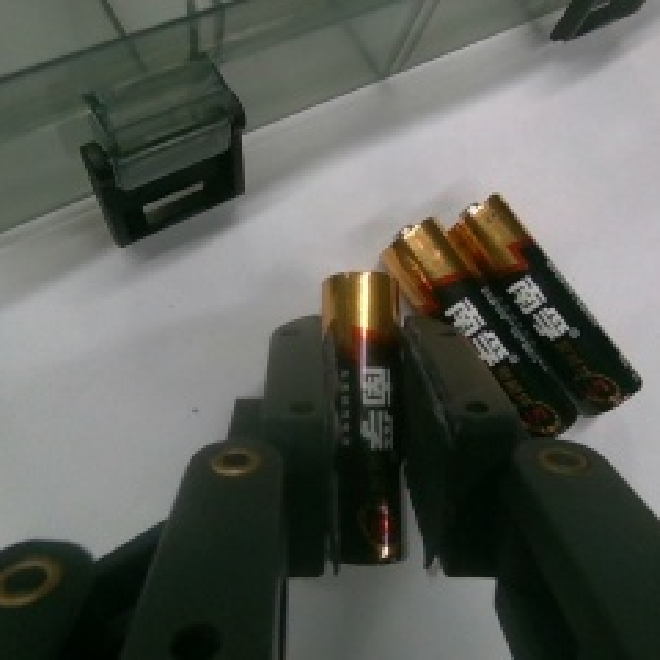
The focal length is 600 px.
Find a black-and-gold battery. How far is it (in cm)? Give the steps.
Pixel: (358, 295)
Edge pixels: (358, 272), (372, 561)
Apparent size = sqrt((372 - 358)^2 + (561 - 272)^2) = 289 px
Actual size ≈ 4.4 cm
Depth = focal length * actual size / apparent size = 600 * 4.4 / 289 = 9.1 cm
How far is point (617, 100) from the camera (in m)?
0.154
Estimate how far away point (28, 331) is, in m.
0.110
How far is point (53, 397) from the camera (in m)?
0.108
